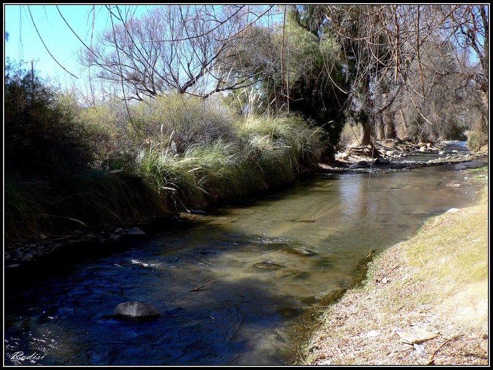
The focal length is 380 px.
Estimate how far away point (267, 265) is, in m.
4.16
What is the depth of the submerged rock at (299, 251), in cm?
465.2
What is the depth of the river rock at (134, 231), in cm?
559.0
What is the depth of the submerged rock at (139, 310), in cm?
304.9
